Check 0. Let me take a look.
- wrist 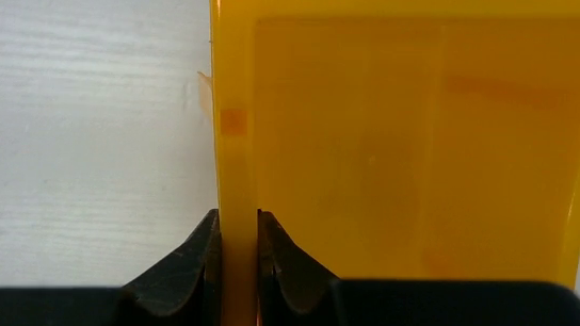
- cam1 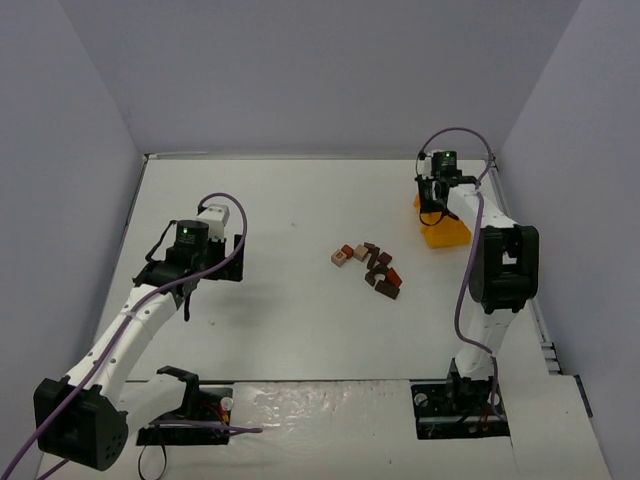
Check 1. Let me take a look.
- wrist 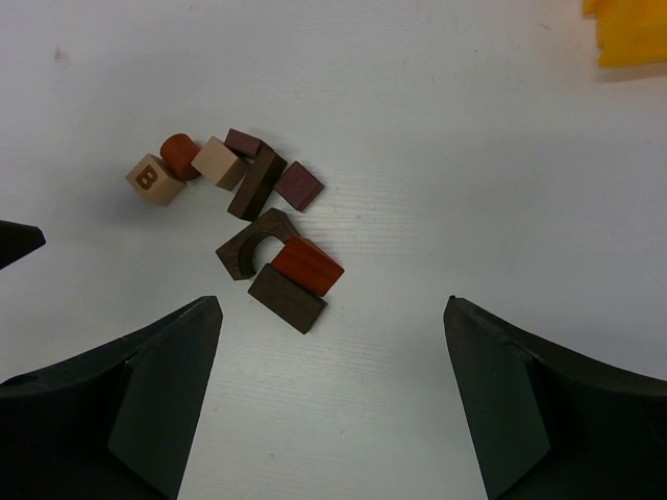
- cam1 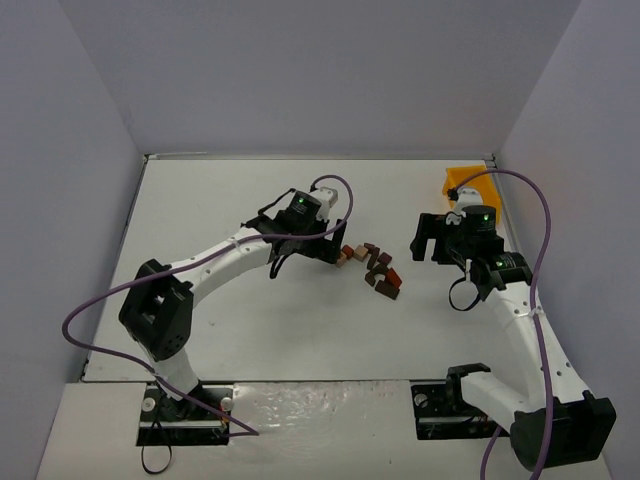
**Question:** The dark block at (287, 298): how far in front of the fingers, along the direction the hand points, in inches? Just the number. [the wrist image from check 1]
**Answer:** 4.1

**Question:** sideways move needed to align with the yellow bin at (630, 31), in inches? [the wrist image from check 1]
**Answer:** 7.6 to the right

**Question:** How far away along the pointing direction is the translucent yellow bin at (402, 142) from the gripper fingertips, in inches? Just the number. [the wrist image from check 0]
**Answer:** 2.5

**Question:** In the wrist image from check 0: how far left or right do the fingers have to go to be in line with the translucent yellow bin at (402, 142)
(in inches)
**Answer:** 3.2 to the right

